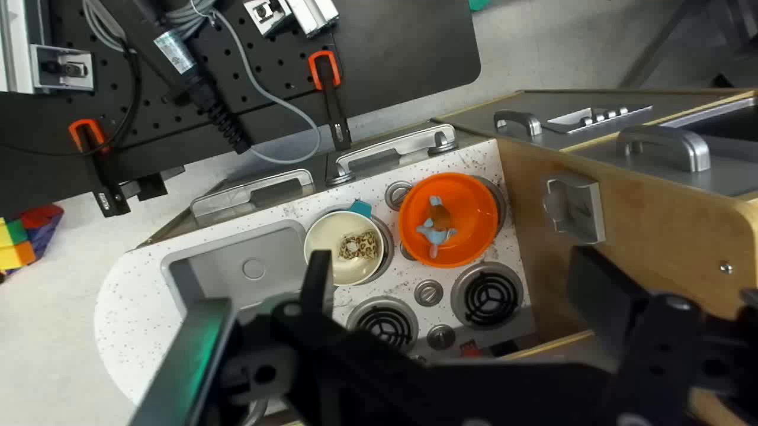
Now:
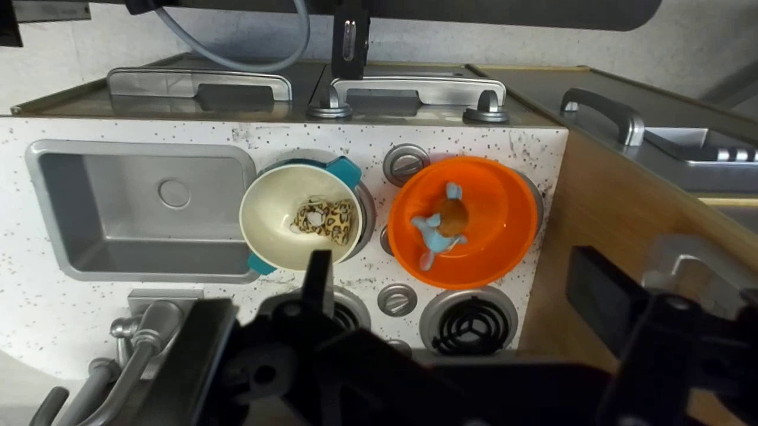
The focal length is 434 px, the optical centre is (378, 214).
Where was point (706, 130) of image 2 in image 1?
[589, 108]
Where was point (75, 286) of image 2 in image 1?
hidden
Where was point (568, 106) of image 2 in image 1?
[499, 124]
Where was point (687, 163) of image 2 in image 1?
[568, 133]
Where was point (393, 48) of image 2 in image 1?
[373, 126]
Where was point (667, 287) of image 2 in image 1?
[555, 202]
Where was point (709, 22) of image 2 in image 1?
[601, 27]
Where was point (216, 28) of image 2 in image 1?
[240, 155]
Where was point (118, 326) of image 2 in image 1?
hidden
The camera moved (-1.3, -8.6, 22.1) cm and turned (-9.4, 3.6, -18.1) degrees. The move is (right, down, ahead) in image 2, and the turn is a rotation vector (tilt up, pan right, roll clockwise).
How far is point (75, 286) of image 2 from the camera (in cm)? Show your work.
Same point in image 1: hidden, so can't triangulate
Estimated depth ≈ 55.7 cm
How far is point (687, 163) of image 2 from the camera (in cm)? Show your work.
Same point in image 1: (568, 133)
Lens distortion: small
With the camera's turn undone = (568, 133) rotated by (9.4, -3.6, 18.1) degrees = (569, 121)
Shift in x = 569 − 687 = -118 px
Pixels from centre = 569 − 378 = 191 px
Depth = (focal length × move right − pixels from centre × move ahead) ÷ shift = (434 × (-1.3) − 191 × 22.1) ÷ (-118) = (-564.2 − 4221.1) ÷ (-118) = -4785.3 ÷ (-118) = 40.6 cm
